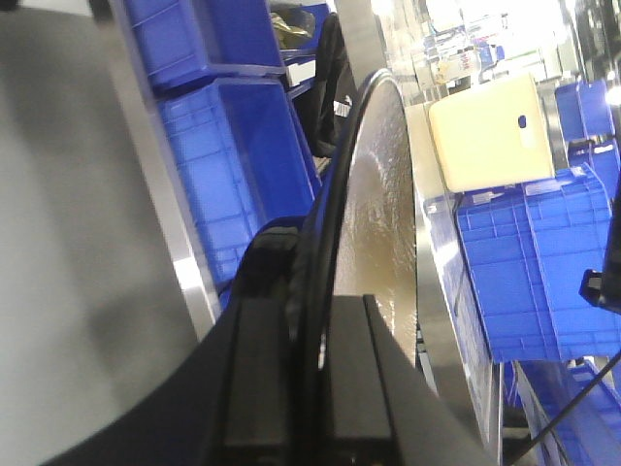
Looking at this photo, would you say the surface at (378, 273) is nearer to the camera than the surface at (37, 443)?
yes
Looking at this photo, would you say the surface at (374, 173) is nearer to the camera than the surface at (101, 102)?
yes
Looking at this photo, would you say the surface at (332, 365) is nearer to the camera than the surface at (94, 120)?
yes
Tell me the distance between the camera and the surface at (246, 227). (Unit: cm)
94.5
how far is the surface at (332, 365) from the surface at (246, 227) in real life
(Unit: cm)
86.3
